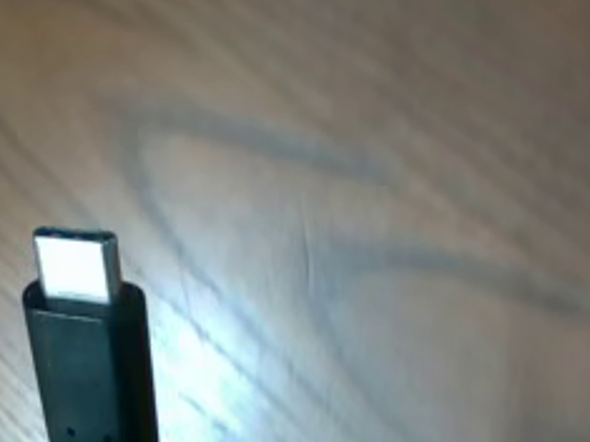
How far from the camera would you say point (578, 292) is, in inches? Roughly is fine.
The depth is 11 in.
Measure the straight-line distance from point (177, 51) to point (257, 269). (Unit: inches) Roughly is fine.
Looks like 4 in.
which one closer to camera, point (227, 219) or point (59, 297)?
I'd say point (59, 297).
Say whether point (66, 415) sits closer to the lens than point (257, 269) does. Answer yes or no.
yes
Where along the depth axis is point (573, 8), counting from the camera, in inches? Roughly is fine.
Somewhere near 11 in.
